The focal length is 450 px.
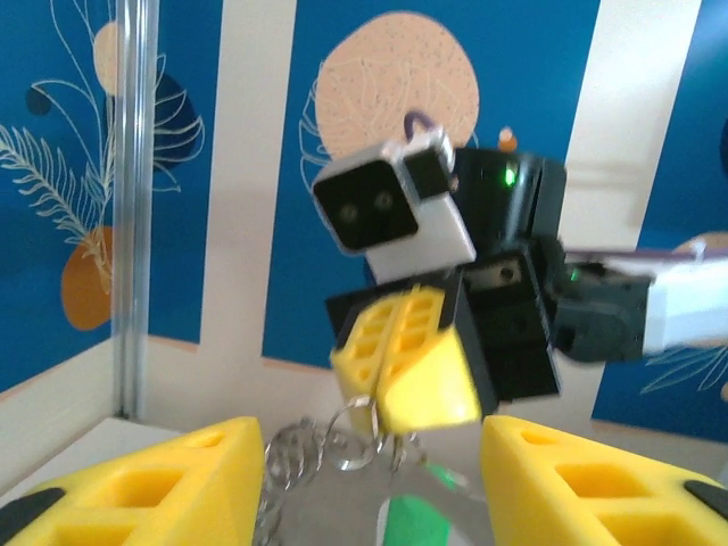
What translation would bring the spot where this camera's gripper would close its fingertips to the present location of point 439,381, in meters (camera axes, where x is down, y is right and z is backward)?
(0.001, 0.023, -0.054)

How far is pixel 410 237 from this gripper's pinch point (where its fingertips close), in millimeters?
128

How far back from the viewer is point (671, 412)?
26.59 inches

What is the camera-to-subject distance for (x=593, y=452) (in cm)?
7.3

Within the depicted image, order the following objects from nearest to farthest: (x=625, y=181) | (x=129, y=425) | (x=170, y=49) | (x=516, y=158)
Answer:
(x=516, y=158) < (x=625, y=181) < (x=170, y=49) < (x=129, y=425)

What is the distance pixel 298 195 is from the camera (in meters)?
0.69

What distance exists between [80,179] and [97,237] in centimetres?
9.3

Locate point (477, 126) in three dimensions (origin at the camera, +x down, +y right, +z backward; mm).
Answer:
(-209, 162, -641)

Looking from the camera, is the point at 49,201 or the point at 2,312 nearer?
the point at 2,312

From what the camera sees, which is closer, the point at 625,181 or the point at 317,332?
the point at 625,181

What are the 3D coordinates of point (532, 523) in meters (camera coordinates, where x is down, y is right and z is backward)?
(0.038, 0.025, -0.067)

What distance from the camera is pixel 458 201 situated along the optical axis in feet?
0.89

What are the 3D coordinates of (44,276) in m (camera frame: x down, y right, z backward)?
(0.006, -0.424, -0.587)

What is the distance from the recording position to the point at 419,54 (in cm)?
63.3

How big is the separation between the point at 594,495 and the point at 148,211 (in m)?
0.77

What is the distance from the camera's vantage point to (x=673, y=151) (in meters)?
0.61

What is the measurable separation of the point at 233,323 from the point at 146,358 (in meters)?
0.18

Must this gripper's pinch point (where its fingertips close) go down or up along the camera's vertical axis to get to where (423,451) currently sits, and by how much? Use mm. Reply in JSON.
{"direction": "down", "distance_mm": 264}

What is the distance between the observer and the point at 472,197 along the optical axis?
0.27m

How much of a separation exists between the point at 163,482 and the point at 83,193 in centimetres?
68.6

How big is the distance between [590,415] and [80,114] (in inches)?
34.07

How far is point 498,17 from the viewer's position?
24.02 inches

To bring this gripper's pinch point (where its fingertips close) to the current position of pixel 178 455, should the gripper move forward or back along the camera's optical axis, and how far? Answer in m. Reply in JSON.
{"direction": "back", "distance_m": 0.019}

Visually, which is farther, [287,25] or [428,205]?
[287,25]

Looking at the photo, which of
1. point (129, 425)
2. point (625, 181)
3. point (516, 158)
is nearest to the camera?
point (516, 158)

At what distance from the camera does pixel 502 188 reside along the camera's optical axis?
26.0cm

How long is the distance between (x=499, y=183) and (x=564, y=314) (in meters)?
0.09
